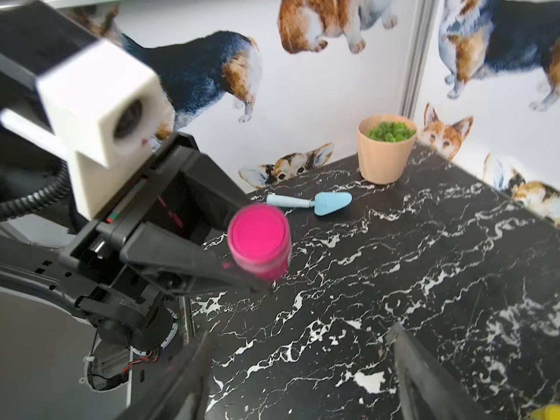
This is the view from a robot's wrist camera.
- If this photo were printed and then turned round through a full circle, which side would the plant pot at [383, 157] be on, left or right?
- Right
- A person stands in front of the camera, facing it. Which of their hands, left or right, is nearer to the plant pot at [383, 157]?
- Left
